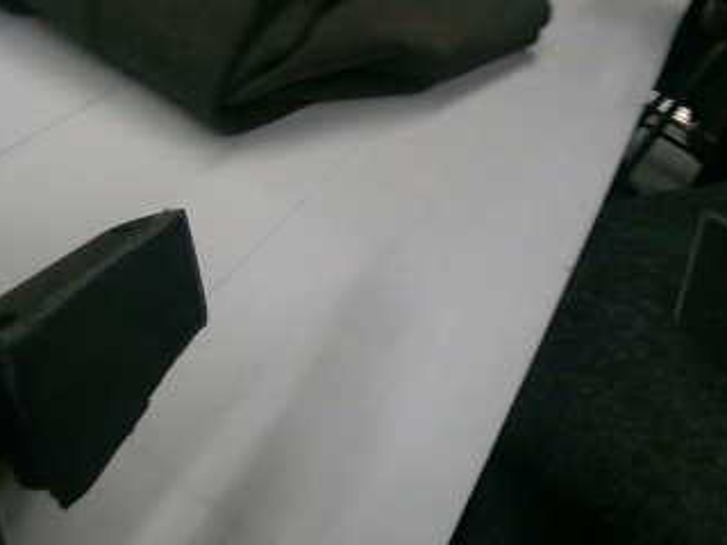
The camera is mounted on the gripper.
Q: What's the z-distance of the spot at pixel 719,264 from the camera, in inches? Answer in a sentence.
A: From the viewpoint of this photo, the spot at pixel 719,264 is 3.0 in away.
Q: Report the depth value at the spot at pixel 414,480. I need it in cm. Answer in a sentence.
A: Along the camera's viewing axis, the spot at pixel 414,480 is 15.3 cm out.
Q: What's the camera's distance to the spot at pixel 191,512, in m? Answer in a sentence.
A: The spot at pixel 191,512 is at a depth of 0.139 m.
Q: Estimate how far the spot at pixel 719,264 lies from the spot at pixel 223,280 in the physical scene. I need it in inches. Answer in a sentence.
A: The distance separating the spot at pixel 223,280 and the spot at pixel 719,264 is roughly 5.8 in.
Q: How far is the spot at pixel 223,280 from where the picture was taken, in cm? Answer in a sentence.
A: In camera coordinates, the spot at pixel 223,280 has a depth of 17.7 cm.
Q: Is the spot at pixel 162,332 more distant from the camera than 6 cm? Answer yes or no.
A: yes
